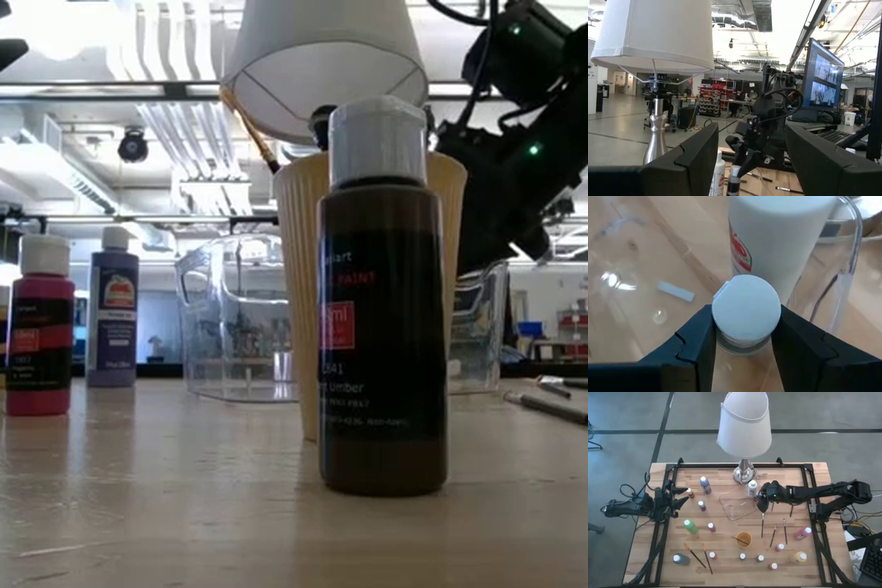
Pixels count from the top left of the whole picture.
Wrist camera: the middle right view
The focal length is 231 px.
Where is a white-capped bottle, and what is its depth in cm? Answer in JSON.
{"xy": [746, 313], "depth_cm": 9.1}
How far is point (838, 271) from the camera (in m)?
0.228
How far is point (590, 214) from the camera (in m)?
0.284
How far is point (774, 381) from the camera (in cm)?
18.7
